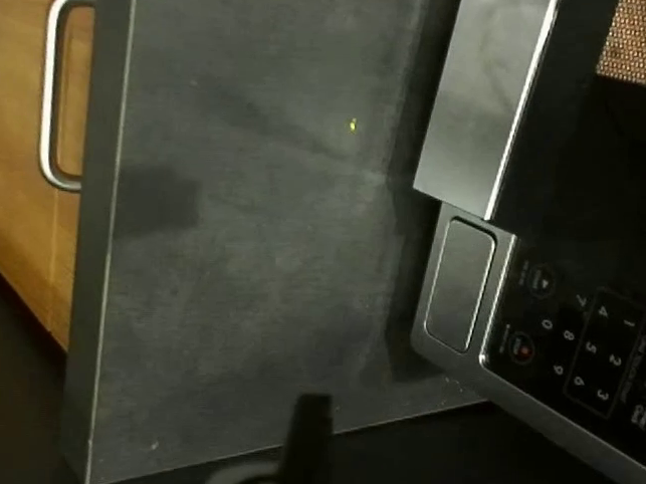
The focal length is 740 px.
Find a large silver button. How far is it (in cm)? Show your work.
Location: (462, 286)
Edge pixels: (442, 344), (473, 227)
Size in pixels = √((473 − 442)² + (344 − 227)²) = 121 px
Actual size ≈ 6.6 cm
Distance = focal length × actual size ÷ size in pixels = 740 × 6.6 ÷ 121 = 40.4 cm
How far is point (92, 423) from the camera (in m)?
0.360
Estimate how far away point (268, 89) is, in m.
0.334
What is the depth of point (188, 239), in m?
0.341
